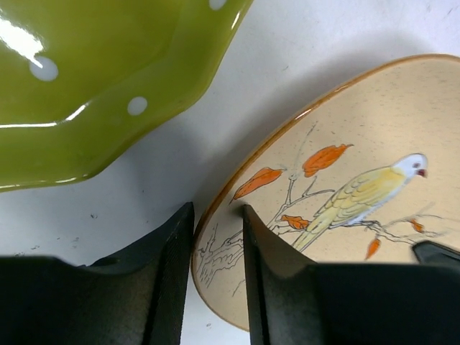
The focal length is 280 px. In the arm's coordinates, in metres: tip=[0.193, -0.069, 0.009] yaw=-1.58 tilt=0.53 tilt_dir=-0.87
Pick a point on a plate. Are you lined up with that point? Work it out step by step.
Plate: at (355, 181)
Going straight down, the gripper lands at: (217, 207)
Gap right in the picture ≈ 0.077 m
Gap up in the picture ≈ 0.008 m
Picture right, in the arm's axes = (cos(yaw), sin(yaw)) = (cos(-1.58), sin(-1.58)) = (-0.009, -1.000)
Picture up, in the arm's axes = (-sin(yaw), cos(yaw)) = (1.000, -0.009)
Move = gap right × picture right + gap up × picture up = 0.077 × (-0.009, -1.000) + 0.008 × (1.000, -0.009) = (0.007, -0.077) m
Target = tip + move = (0.193, -0.069) + (0.007, -0.077) = (0.200, -0.146) m
Distance to move = √(0.007² + (-0.077)²) = 0.077 m
Lined up (within 0.02 m)? 0.077 ≥ 0.02, so no
